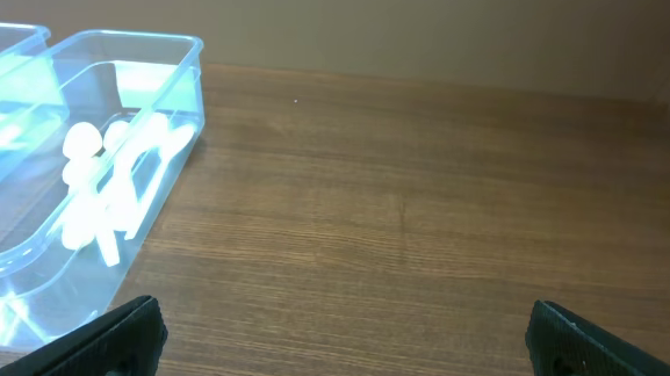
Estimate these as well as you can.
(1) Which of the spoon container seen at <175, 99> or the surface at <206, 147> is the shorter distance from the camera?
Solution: Looking at the spoon container seen at <175, 99> and the surface at <206, 147>, what sits nearer the lens is the spoon container seen at <175, 99>.
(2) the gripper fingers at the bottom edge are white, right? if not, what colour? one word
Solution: Black
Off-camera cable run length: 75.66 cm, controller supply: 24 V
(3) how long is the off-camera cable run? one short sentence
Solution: The cable run is 75.66 cm long.
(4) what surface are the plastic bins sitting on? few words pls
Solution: Brown wood-grain tabletop
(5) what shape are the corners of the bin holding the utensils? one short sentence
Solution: The bin's corners are rounded.
